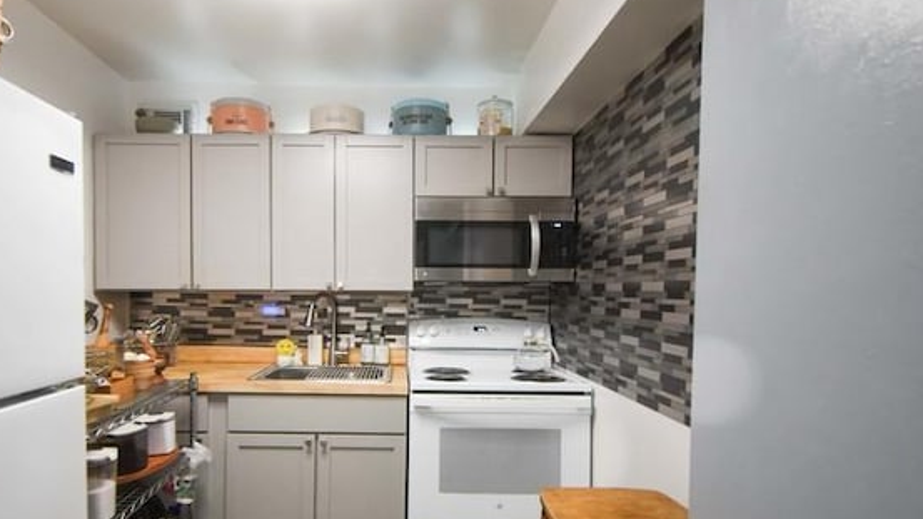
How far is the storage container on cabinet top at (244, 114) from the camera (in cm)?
254.9
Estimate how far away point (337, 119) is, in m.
2.54
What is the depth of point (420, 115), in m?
2.56
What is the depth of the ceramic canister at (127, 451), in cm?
157.2
